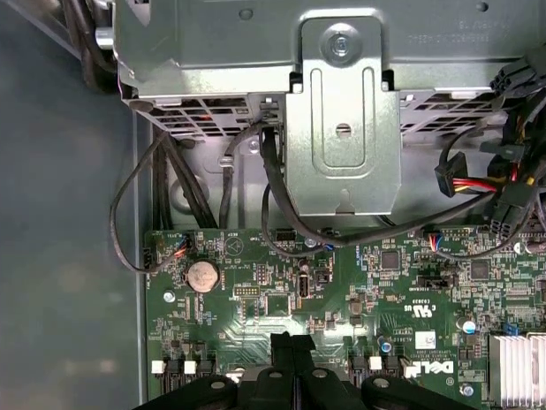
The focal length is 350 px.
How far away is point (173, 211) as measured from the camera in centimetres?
24.9

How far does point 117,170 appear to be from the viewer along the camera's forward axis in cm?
20.2

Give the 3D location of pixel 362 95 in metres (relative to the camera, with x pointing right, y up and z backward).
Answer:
(0.038, 0.046, -0.148)

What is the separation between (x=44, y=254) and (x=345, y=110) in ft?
0.457

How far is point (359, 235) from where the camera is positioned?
0.219 m

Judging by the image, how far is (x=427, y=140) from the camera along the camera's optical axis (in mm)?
244

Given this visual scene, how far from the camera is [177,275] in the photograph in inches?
9.10

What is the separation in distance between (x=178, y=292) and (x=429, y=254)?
6.59 inches

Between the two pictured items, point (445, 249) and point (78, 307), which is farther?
point (445, 249)

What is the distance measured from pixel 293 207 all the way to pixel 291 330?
107 millimetres

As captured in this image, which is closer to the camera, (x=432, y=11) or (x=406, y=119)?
(x=432, y=11)

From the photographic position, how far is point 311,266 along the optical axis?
22.9 cm

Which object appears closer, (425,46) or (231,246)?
(425,46)

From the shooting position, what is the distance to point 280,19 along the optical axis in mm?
151

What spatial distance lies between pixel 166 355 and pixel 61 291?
0.336 ft

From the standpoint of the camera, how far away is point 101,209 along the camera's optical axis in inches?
7.27

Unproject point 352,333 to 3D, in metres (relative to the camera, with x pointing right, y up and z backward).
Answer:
(0.052, -0.085, -0.228)

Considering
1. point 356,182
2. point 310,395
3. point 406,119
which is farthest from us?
point 406,119

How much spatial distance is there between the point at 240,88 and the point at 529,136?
128mm

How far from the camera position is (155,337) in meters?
0.231

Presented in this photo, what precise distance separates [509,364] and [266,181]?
0.194m

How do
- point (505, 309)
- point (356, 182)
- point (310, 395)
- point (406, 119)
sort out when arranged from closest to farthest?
point (310, 395)
point (356, 182)
point (406, 119)
point (505, 309)

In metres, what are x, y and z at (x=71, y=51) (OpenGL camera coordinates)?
(-0.092, 0.070, -0.157)
